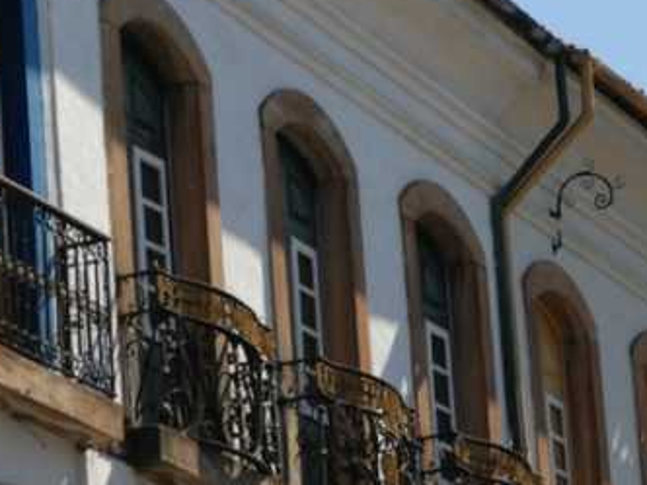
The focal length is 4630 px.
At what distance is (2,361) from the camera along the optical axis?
2163 cm

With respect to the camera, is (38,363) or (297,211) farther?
(297,211)

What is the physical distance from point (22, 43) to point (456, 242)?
587 cm

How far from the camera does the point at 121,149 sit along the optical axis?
2437 cm

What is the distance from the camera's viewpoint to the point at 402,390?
2718cm

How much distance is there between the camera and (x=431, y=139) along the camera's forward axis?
28.4 m

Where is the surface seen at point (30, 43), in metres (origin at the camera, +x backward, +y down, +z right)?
(-23.41, -1.01, -1.48)

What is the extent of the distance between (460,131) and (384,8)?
1442 millimetres

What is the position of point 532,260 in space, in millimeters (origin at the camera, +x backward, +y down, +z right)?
(-29592, 112, 1337)

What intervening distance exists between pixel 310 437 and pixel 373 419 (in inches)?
24.4

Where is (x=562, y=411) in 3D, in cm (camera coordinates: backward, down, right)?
(-3005, 110, 155)

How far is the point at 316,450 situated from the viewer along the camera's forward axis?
988 inches

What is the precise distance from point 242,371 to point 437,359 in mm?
4242

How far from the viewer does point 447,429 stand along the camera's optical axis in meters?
28.0

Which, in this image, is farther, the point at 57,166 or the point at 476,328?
the point at 476,328

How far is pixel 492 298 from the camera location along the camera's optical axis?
28.8 m

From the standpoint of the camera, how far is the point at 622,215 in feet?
102

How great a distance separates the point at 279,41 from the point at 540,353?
400 centimetres

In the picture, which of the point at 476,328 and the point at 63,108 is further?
the point at 476,328

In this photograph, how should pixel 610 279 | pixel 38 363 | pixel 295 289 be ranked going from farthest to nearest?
pixel 610 279 > pixel 295 289 > pixel 38 363

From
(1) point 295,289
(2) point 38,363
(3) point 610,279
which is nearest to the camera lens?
(2) point 38,363

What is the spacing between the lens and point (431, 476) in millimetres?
26508

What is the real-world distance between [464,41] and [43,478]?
698cm
